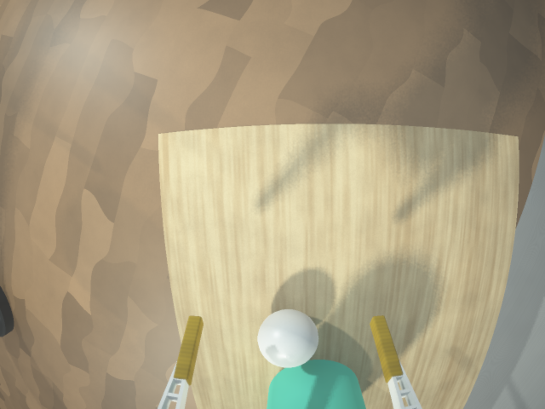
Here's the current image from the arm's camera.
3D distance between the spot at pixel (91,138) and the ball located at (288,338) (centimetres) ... 21.4
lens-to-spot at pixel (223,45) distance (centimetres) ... 17.8
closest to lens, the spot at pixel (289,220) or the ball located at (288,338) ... ball located at (288,338)
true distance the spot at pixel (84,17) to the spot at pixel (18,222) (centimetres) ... 22.0
